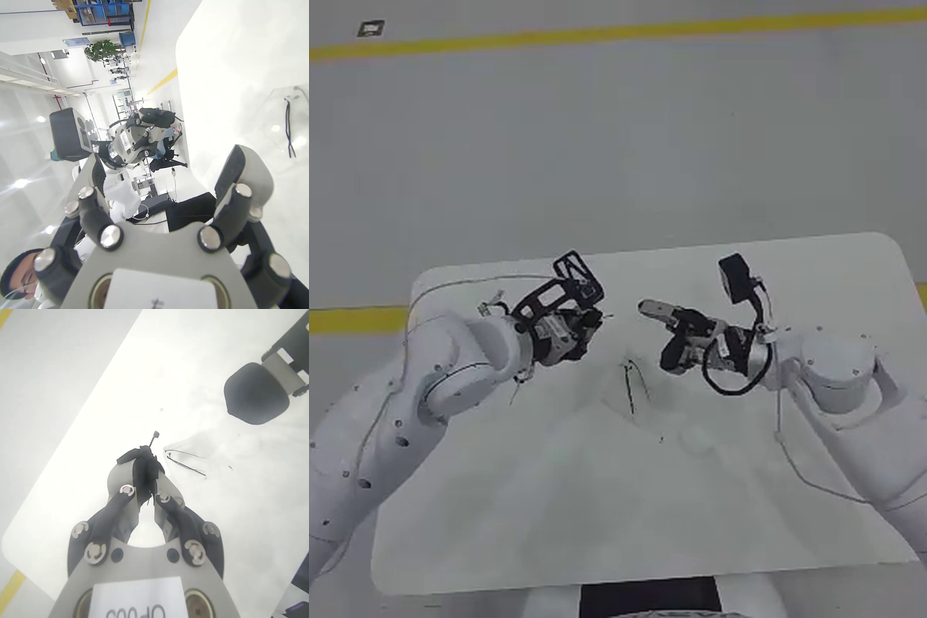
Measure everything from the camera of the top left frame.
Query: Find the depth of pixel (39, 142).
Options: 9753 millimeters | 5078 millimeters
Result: 5078 millimeters
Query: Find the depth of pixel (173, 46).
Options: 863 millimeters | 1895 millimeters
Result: 1895 millimeters
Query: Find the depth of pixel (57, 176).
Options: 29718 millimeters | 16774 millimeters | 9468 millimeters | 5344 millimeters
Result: 5344 millimeters
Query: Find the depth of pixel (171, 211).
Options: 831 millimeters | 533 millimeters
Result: 831 millimeters
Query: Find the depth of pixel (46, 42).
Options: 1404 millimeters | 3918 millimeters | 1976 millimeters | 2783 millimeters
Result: 3918 millimeters
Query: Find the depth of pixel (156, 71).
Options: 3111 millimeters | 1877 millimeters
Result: 3111 millimeters
